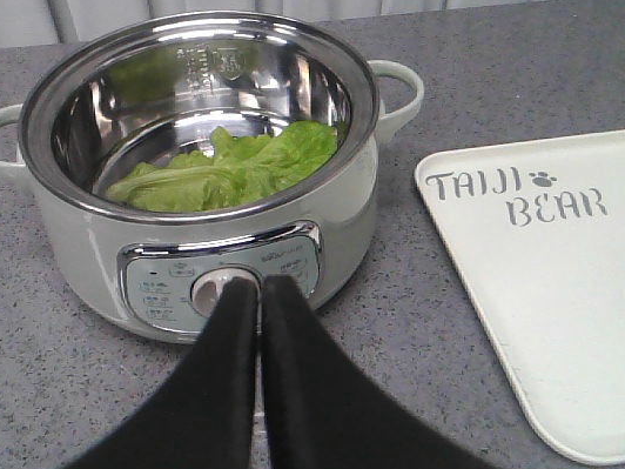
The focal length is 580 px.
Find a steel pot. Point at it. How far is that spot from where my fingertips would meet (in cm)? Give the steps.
Where the fingertips would meet: at (256, 316), depth: about 12.0 cm
Steel pot: at (146, 92), depth: about 47.5 cm
Forward = object depth - fingertip depth = 47.5 - 12.0 = 35.5 cm
Right of the fingertips: about -8.9 cm
Down from the fingertips: about -9.4 cm
Straight-line distance = sqrt(forward^2 + right^2 + down^2) = sqrt(35.5^2 + (-8.9)^2 + (-9.4)^2) = 37.8 cm
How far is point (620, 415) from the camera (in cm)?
34.4
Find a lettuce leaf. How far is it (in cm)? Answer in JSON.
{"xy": [250, 168], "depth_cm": 41.7}
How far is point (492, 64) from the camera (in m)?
0.644
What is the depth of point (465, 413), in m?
0.356
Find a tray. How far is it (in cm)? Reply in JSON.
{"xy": [538, 219], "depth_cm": 46.4}
